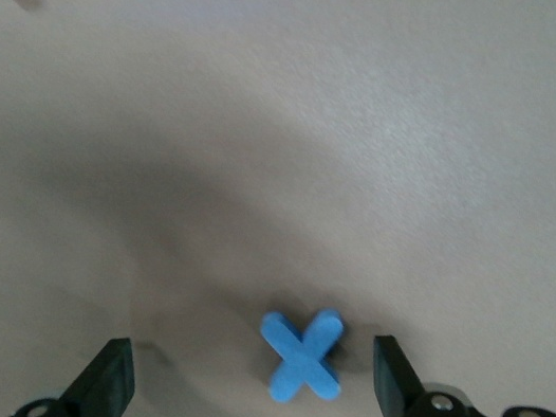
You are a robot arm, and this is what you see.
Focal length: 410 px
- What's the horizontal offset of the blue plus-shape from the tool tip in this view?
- Right by 18 mm.
